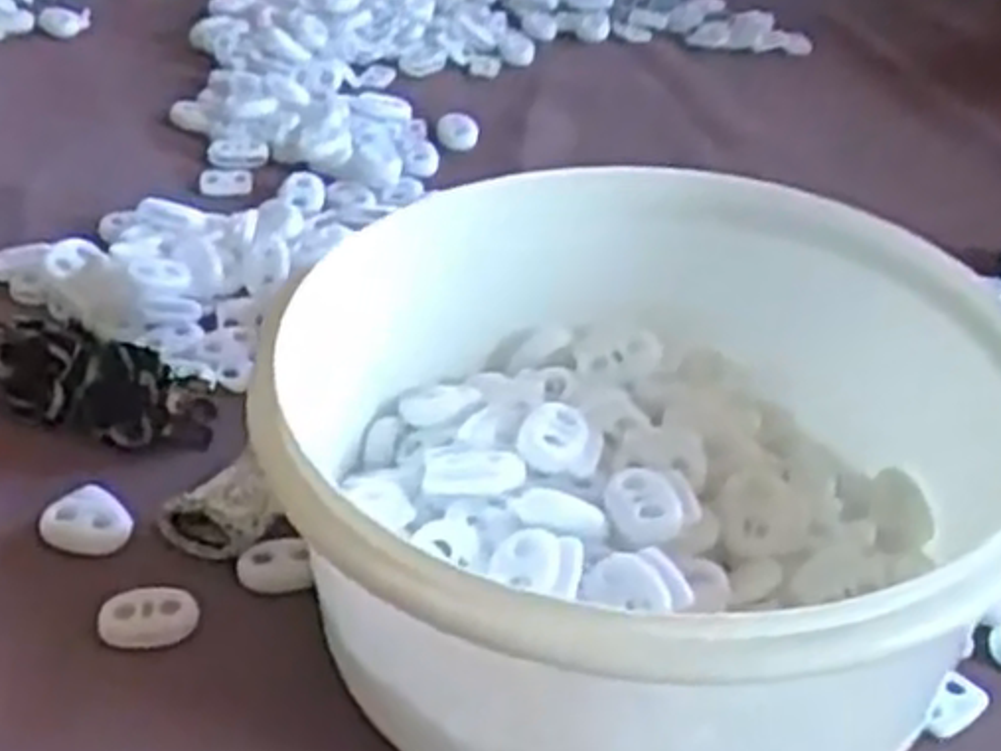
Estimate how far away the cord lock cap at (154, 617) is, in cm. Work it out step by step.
Edges: (96, 617), (200, 617)
Actual size ≈ 2.4 cm
Size in the image = 200 - 96 = 104 px
Focal length ≈ 1310 px
Distance = focal length × actual size / size in the image = 1310 × 2.4 / 104 = 30.2 cm
